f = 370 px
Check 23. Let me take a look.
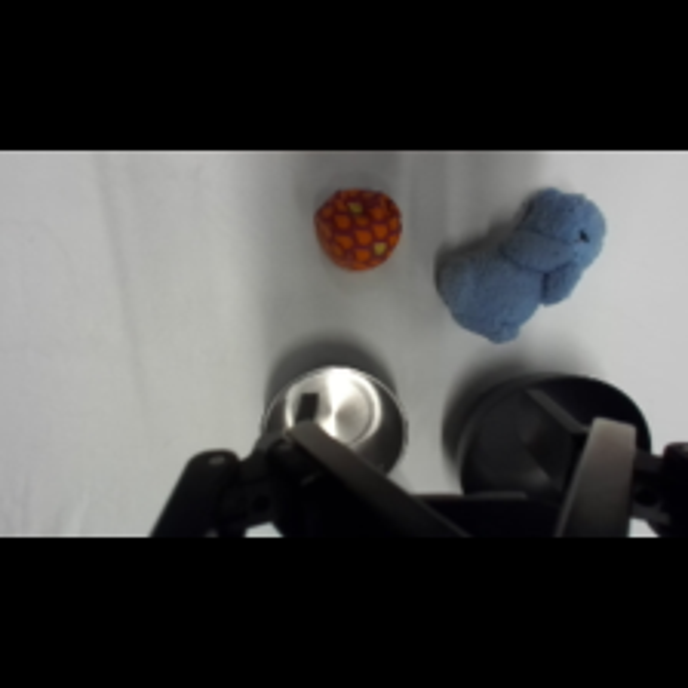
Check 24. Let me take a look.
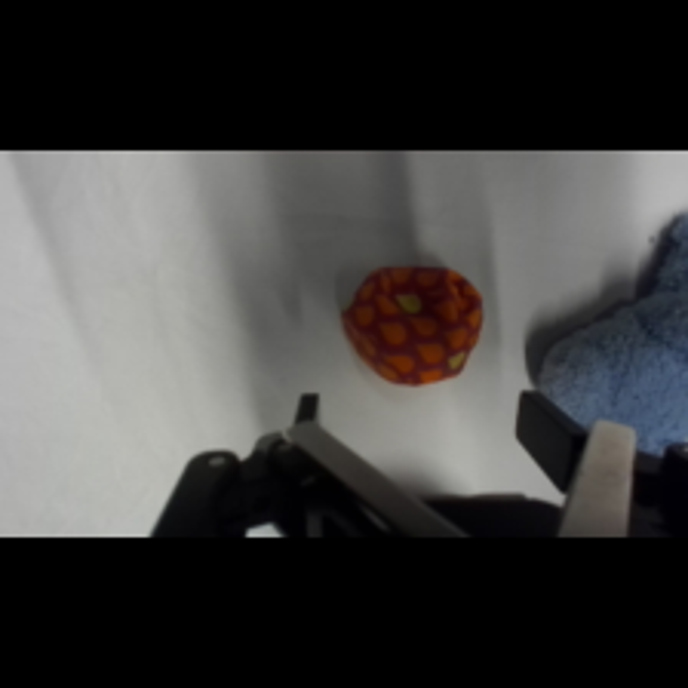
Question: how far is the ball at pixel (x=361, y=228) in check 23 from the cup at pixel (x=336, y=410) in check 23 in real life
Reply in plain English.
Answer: A string stretched from the cup at pixel (x=336, y=410) in check 23 to the ball at pixel (x=361, y=228) in check 23 would measure 180 mm.

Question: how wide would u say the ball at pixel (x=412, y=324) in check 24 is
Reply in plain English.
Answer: Edge to edge, the ball at pixel (x=412, y=324) in check 24 spans 66 mm.

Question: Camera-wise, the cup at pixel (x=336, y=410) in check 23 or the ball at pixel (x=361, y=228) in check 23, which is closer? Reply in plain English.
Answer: Of the cup at pixel (x=336, y=410) in check 23 and the ball at pixel (x=361, y=228) in check 23, the lower depth value goes to the ball.

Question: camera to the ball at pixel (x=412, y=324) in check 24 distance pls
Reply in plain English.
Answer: The ball at pixel (x=412, y=324) in check 24 is at a depth of 175 mm.

